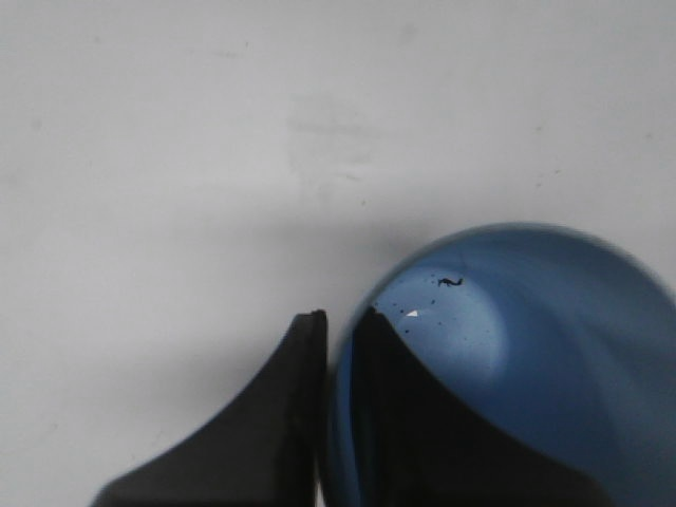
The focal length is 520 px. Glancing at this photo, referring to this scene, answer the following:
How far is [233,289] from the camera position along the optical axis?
8.42 inches

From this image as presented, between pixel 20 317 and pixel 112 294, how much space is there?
0.036 meters

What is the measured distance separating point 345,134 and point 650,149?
13.2 centimetres

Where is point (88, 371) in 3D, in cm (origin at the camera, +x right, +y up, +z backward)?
(-10.0, -5.6, -20.8)

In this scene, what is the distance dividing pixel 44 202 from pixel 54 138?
2.6cm

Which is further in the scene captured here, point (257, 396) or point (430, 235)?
point (430, 235)

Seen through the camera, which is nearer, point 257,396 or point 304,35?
point 257,396

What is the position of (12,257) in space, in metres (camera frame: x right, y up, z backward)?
(-0.130, -0.011, -0.208)

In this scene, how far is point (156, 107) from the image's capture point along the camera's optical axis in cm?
21.6

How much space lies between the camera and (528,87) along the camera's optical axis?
0.225 m

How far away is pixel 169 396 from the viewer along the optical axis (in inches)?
8.28

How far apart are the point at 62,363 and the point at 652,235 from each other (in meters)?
0.251

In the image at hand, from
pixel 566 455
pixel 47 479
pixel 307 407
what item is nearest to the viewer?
pixel 307 407

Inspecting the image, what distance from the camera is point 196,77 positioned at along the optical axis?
21.7 cm

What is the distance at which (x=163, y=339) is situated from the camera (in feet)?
0.692

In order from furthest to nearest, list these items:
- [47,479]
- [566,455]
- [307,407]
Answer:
[47,479], [566,455], [307,407]

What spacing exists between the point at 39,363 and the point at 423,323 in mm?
152

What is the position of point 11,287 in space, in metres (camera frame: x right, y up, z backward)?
(-0.130, -0.023, -0.208)

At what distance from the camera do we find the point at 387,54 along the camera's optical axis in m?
0.222

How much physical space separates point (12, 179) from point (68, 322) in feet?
0.203

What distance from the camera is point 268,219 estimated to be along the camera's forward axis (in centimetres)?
21.6

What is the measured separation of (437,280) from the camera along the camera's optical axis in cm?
19.0

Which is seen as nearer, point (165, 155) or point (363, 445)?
point (363, 445)
